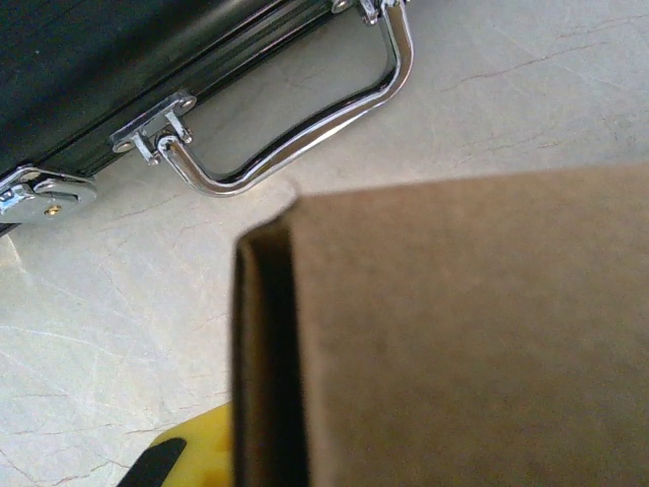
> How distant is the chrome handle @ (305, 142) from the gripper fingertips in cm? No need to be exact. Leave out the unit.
10
